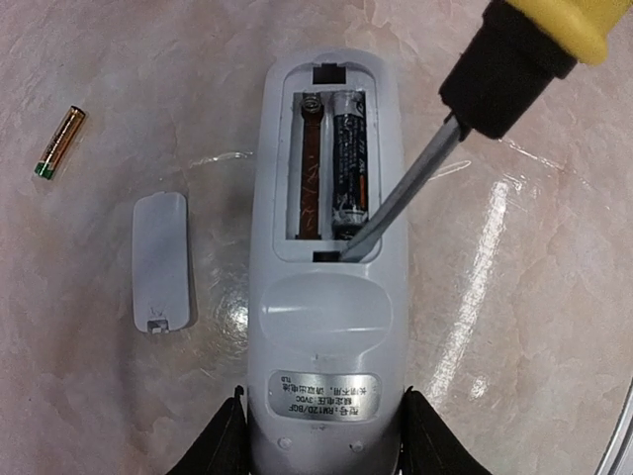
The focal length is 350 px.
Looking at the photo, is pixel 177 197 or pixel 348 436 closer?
pixel 348 436

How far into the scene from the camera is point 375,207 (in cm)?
8.8

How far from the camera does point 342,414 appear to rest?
7.9cm

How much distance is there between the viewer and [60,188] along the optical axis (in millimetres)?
152

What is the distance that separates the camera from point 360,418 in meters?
0.079

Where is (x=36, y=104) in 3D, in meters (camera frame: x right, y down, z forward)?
(-0.182, -0.087, 0.163)

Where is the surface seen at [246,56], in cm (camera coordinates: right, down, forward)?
(-3.6, -9.3, 16.1)

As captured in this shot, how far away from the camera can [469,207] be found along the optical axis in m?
0.146

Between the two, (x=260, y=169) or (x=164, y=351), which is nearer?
(x=260, y=169)

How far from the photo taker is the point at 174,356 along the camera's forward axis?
0.137 metres

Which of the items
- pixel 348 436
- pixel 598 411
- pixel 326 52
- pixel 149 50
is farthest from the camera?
pixel 149 50

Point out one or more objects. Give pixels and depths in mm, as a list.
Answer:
- brassy-gold battery (60, 142): 150 mm
- dark battery (349, 158): 92 mm
- yellow-handled screwdriver (499, 74): 38 mm
- slim white plastic remote control (326, 327): 84 mm
- beige marbled table (534, 317): 137 mm

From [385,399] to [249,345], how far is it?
3.8 centimetres

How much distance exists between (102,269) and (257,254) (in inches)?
4.02

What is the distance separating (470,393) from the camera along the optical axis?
13.2cm

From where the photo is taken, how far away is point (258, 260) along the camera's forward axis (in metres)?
0.090

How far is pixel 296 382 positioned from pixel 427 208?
97 mm

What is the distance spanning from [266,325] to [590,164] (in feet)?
0.611
